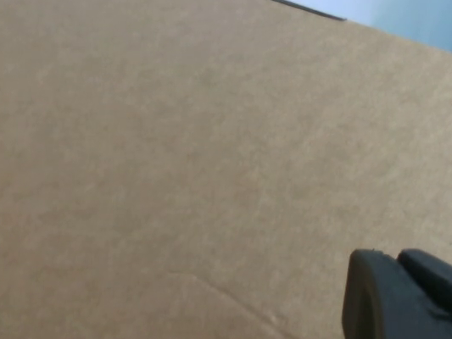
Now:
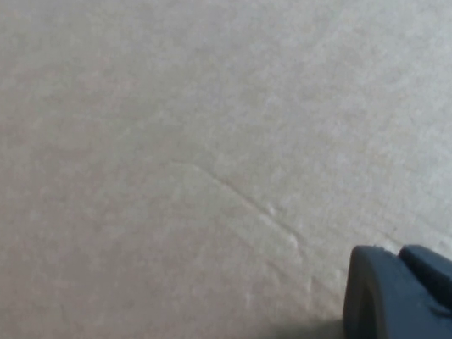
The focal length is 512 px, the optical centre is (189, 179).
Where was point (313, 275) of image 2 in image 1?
out of view
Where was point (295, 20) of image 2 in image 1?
[280, 120]
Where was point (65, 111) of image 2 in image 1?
[61, 227]
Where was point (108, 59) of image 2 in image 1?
[102, 171]
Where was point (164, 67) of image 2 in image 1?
[156, 175]
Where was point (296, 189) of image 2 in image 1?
[296, 294]
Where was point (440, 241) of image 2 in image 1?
out of view
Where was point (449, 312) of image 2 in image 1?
on the gripper
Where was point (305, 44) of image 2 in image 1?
[292, 143]
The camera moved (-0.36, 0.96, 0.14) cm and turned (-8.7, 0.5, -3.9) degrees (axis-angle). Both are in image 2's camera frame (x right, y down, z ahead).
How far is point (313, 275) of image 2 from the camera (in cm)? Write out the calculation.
Match in image 1: out of view, so can't triangulate
Estimated depth ≈ 14.0 cm
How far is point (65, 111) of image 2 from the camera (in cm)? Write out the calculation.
Match in image 1: (61, 227)
Lens distortion: small
Corrected for the turn = (61, 227) rotated by (8.7, -0.5, 3.9) degrees = (56, 140)
Disparity in y = 140 - 111 = 29 px
Pixels from centre = 140 - 179 = -39 px
Depth = (focal length × move down - pixels from centre × move ahead) / disparity = (512 × 0.96 - (-39) × 0.14) / 29 = (491.52 - (-5.46)) / 29 = 496.98 / 29 = 17.1 cm
